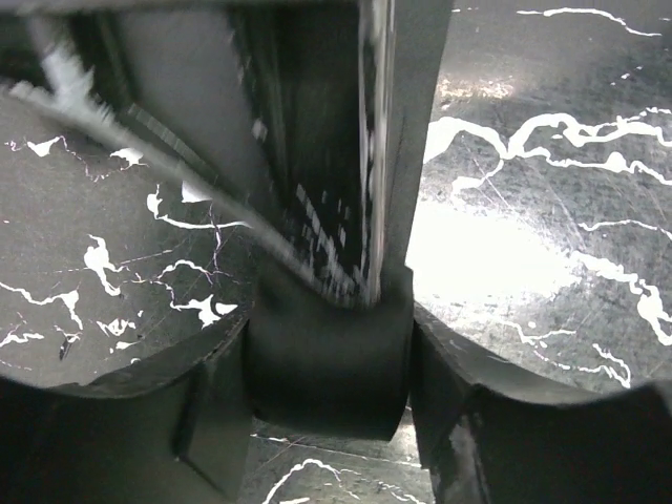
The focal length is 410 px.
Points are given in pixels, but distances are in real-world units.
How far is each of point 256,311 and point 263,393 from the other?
2.4 cm

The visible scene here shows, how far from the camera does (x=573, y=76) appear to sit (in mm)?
154

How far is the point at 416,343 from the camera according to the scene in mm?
127

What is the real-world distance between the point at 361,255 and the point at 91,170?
0.11 m

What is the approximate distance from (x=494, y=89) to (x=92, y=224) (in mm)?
159

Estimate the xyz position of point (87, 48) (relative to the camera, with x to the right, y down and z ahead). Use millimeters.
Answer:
(-47, -39, 76)

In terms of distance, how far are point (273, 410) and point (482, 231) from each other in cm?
9.7

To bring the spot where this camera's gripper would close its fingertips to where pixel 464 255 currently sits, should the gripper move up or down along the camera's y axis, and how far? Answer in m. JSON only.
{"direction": "up", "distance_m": 0.019}

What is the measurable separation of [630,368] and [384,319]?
108mm

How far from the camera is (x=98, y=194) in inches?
6.00

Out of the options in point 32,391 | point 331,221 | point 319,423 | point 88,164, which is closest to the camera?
point 32,391

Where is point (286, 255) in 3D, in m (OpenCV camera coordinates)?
(-0.014, 0.000, 0.108)

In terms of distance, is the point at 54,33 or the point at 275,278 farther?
the point at 275,278

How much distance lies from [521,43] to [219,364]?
0.508 ft

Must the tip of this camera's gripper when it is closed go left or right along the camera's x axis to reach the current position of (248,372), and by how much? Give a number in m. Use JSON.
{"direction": "left", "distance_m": 0.025}

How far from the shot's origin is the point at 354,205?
0.309 ft

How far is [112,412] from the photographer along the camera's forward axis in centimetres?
5.0

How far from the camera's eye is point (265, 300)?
123 millimetres

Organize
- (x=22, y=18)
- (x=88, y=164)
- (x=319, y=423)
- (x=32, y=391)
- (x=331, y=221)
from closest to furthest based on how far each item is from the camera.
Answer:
(x=32, y=391) < (x=22, y=18) < (x=331, y=221) < (x=319, y=423) < (x=88, y=164)

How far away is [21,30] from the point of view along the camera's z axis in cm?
7.2

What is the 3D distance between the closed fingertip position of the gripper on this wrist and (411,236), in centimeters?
4.0

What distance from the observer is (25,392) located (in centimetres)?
4.0

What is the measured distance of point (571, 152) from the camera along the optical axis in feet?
0.51

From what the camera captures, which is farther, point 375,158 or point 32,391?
point 375,158

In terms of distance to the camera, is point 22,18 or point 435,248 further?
point 435,248

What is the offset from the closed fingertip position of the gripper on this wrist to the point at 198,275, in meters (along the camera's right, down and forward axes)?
(-0.050, -0.012, 0.004)

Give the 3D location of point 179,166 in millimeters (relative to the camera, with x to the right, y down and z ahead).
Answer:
(-36, -20, 93)
